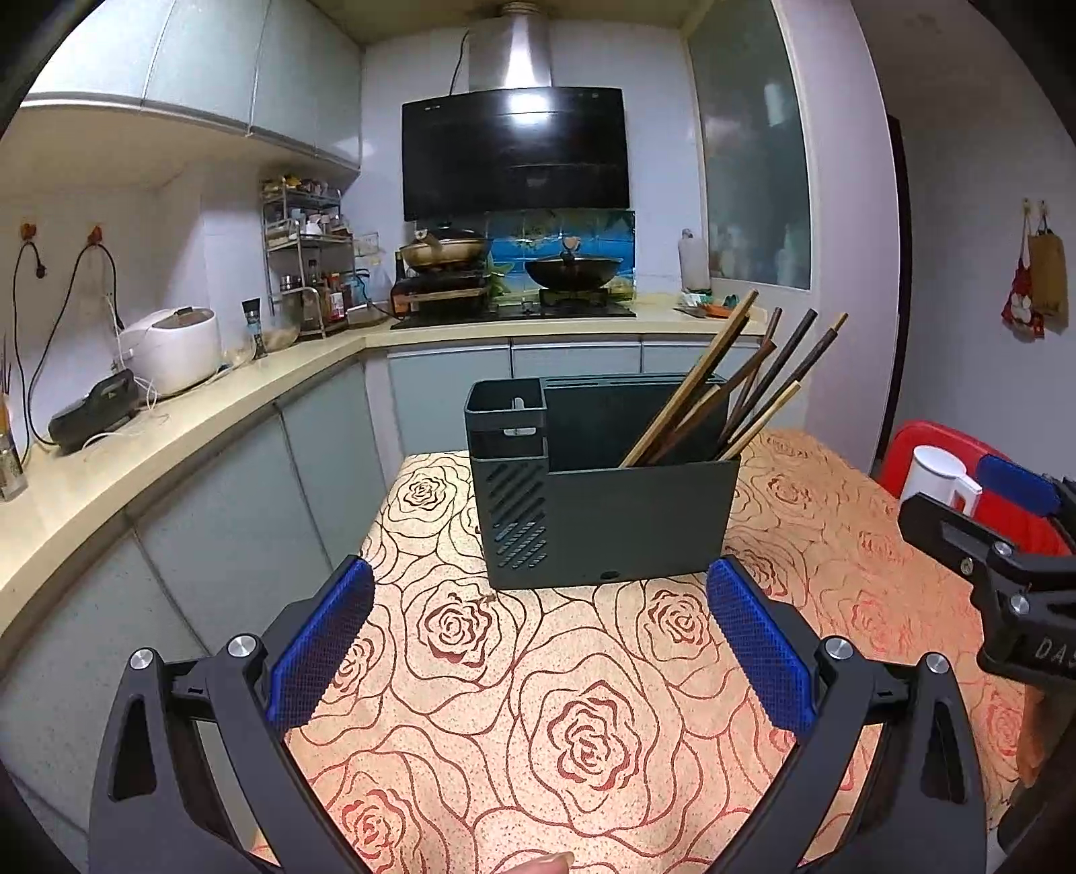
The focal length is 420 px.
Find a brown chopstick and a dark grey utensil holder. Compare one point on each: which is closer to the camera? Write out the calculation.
Brown chopstick: at (723, 390), depth ~ 25.3 cm
Dark grey utensil holder: at (562, 517), depth ~ 31.0 cm
Compare the depths: 25.3 < 31.0
Closer to the camera: brown chopstick
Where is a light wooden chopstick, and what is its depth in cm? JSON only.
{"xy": [786, 396], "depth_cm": 25.8}
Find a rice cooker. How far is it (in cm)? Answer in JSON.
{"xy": [192, 332], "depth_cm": 70.4}
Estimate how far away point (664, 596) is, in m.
0.321
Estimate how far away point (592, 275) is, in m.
1.212
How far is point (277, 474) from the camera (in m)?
0.717
